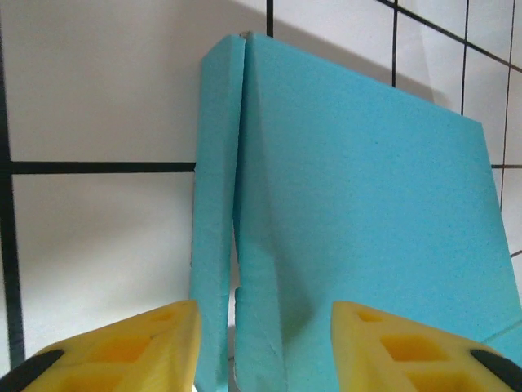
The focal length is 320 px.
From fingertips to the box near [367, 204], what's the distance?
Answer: Approximately 0.067 metres
